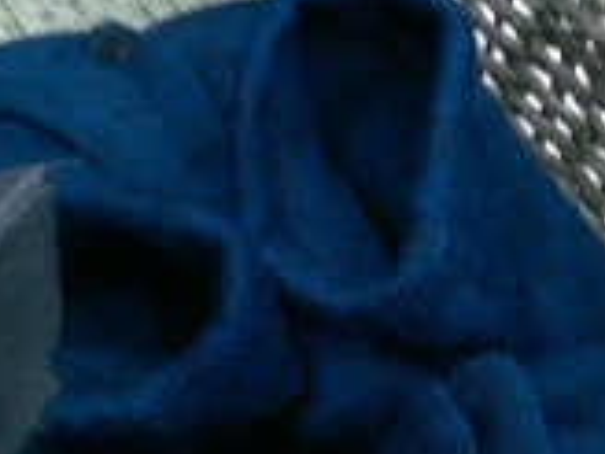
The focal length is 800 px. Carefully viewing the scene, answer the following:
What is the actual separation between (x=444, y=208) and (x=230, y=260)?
4.2cm

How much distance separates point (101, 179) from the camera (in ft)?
0.538

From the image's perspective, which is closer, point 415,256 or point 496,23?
point 415,256

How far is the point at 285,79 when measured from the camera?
16.4cm

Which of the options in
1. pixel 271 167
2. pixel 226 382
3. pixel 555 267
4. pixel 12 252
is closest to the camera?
pixel 12 252

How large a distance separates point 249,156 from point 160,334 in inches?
1.58

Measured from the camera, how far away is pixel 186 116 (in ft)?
0.595

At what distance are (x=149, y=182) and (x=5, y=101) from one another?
43 millimetres

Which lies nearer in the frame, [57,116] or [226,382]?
[226,382]

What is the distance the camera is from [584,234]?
0.194 meters

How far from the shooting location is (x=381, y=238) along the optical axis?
6.64 inches

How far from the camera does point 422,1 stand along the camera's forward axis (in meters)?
0.156

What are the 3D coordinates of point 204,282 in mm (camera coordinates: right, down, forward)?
(-19, 10, 156)

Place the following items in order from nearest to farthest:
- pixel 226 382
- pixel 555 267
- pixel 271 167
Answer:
pixel 226 382 → pixel 271 167 → pixel 555 267

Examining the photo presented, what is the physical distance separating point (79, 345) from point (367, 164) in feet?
0.227

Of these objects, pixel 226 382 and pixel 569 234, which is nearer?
pixel 226 382

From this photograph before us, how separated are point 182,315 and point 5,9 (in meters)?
0.129

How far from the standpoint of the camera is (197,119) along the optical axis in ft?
0.592

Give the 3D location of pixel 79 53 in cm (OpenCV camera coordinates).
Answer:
(-5.6, -4.3, 19.6)

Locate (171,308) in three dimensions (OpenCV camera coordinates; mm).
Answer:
(-27, 16, 165)

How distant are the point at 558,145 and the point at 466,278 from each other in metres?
0.069

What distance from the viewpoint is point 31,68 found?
0.190 meters

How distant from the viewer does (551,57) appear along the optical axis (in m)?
0.192
